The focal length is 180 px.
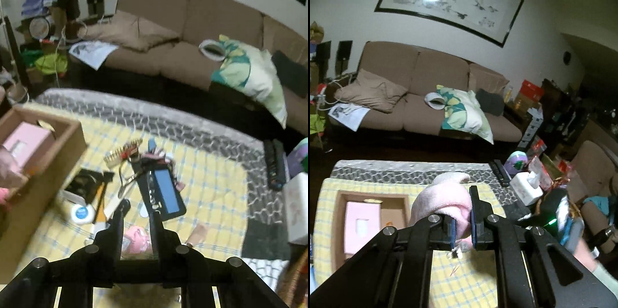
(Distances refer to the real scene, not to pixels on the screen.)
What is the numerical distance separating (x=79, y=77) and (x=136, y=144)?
3.023 feet

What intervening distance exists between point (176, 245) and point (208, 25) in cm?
147.3

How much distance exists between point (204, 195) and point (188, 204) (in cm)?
4.4

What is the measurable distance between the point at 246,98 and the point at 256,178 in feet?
1.871

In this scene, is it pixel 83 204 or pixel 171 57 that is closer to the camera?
pixel 83 204

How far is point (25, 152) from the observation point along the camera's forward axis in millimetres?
320

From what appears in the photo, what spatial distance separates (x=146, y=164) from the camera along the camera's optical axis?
358mm

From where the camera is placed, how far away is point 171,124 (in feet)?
1.628

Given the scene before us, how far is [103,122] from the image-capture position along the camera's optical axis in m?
0.461

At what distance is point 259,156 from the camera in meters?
0.472

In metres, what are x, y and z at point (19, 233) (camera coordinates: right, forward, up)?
(-0.222, 0.208, -0.129)

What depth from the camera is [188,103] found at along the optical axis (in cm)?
96.8

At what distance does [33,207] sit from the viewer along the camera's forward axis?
23.9 cm

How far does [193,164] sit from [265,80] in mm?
673

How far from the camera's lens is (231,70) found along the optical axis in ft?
2.391

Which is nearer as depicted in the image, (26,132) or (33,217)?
(33,217)

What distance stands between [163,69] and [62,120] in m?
0.715

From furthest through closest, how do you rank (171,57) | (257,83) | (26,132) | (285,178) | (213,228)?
(171,57) > (257,83) > (285,178) > (26,132) > (213,228)

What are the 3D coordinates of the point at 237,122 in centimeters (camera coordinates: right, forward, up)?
(48.9, 93.0, 18.8)

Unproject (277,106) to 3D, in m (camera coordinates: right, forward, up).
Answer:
(0.642, 0.720, 0.253)

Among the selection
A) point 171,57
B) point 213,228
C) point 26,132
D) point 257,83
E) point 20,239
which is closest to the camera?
point 20,239

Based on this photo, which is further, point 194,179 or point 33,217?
point 194,179

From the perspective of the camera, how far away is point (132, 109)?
0.516 m
